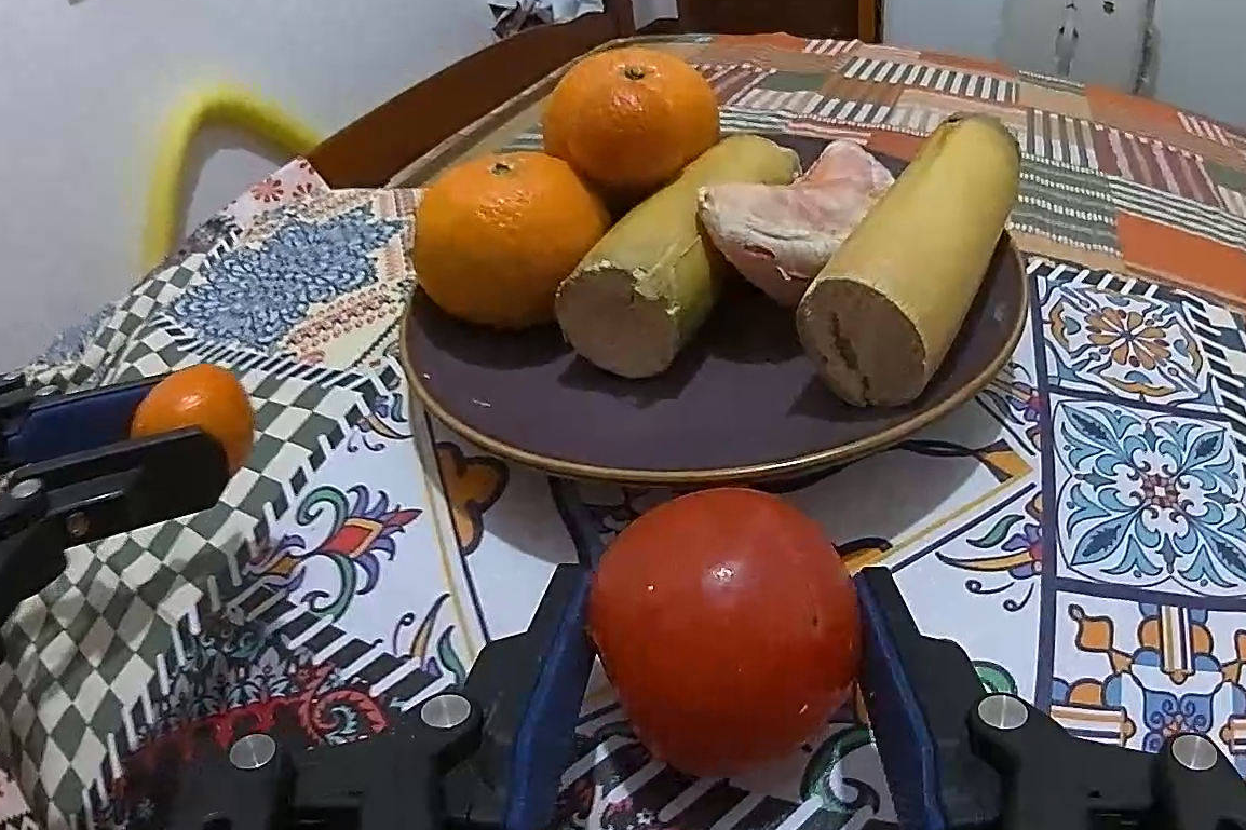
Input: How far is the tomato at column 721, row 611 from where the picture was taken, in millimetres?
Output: 97 millimeters
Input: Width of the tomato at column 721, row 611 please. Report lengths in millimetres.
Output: 42 millimeters
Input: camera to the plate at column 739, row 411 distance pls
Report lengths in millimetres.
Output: 169 millimeters
